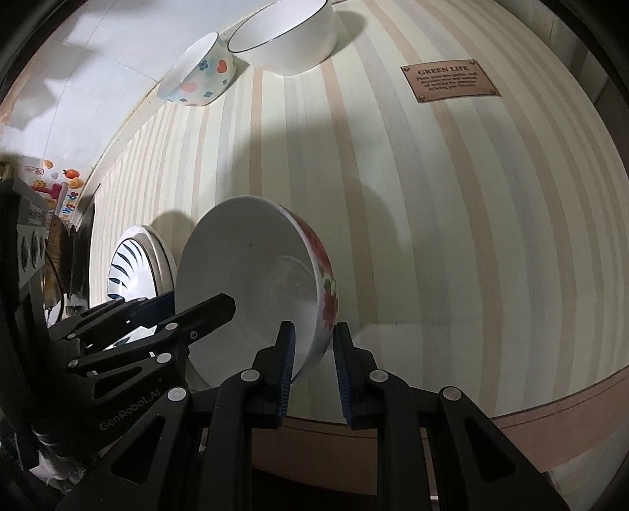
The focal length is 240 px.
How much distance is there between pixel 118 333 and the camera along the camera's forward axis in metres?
0.121

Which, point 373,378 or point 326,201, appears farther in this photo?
point 326,201

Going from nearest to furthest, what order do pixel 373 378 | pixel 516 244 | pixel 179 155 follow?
pixel 373 378 → pixel 516 244 → pixel 179 155

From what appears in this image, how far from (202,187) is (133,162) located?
0.947 ft

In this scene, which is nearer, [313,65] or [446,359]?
[446,359]

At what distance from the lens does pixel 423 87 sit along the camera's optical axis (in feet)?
0.442

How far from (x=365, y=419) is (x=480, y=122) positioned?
18.8 centimetres

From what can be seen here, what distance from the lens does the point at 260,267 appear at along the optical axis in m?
0.169

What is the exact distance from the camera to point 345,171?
0.530ft

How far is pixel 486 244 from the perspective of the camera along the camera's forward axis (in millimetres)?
119

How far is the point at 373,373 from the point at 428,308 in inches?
2.93

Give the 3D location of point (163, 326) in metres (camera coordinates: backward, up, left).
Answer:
(-0.110, -0.032, 0.081)

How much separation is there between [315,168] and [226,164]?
0.332 ft

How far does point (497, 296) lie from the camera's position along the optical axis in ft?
0.376

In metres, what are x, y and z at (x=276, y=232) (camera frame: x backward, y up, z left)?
(-0.152, 0.022, 0.023)

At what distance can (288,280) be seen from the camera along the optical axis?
0.166 metres

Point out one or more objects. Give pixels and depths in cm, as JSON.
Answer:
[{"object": "flowered bowl", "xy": [275, 283], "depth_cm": 16.9}]

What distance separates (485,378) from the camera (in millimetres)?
112
